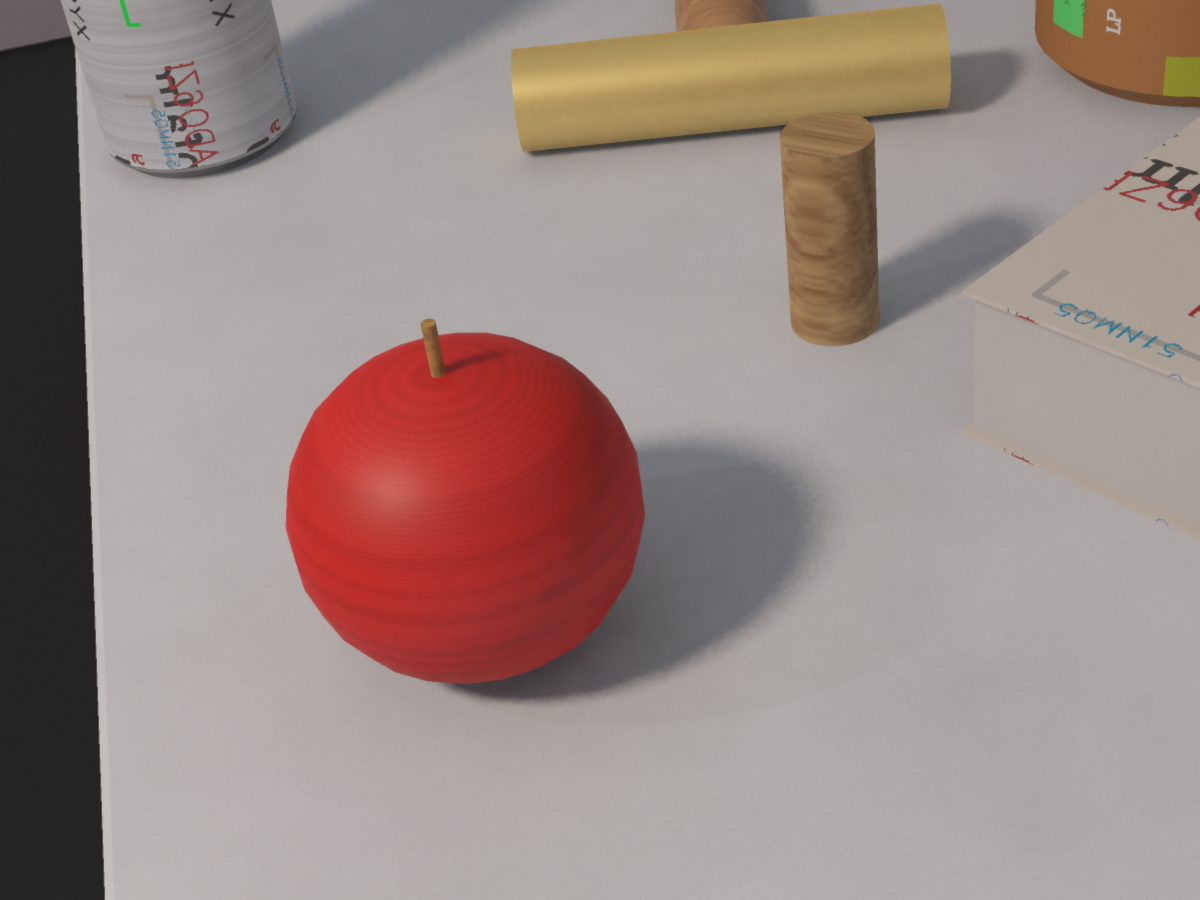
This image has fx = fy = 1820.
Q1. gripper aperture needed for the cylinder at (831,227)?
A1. 1.9cm

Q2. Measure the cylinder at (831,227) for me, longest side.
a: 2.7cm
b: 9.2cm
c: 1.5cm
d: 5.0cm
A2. d: 5.0cm

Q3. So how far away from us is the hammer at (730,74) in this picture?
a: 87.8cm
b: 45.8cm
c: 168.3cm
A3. b: 45.8cm

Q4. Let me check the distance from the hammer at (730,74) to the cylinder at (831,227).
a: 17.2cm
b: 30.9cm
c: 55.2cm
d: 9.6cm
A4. d: 9.6cm

